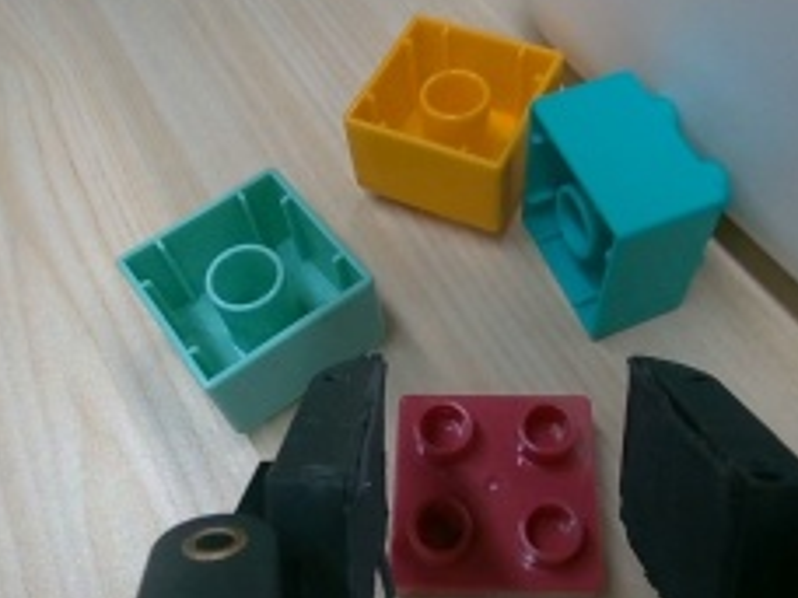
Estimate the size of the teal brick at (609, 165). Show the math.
True span ≈ 4.1 cm
Edges: (571, 88), (677, 301)
Apparent span = √((677 − 571)² + (301 − 88)²) = 238 px
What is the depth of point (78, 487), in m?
0.133
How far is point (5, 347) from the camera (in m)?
0.147
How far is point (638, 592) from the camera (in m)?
0.119
